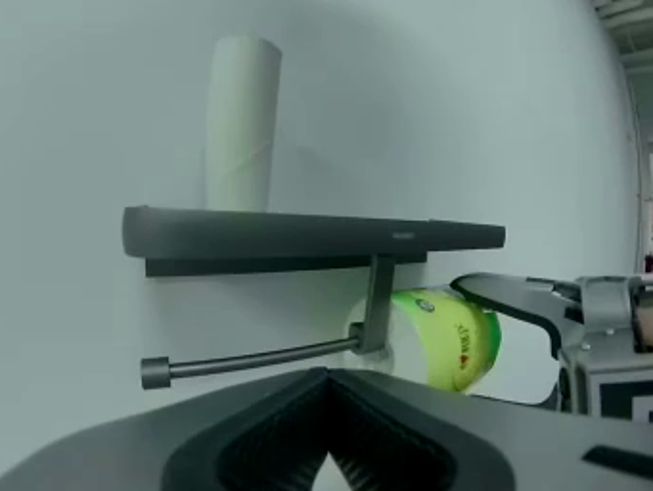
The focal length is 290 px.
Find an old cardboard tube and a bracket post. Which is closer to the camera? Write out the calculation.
Old cardboard tube: at (242, 121), depth ≈ 14.4 cm
Bracket post: at (378, 303), depth ≈ 18.5 cm
Comparison: 14.4 < 18.5
Answer: old cardboard tube
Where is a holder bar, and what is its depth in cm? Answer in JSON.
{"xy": [257, 361], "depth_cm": 15.3}
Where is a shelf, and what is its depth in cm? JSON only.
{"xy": [309, 236], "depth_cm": 13.8}
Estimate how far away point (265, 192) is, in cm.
16.0
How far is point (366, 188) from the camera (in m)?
0.272
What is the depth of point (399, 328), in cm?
18.6
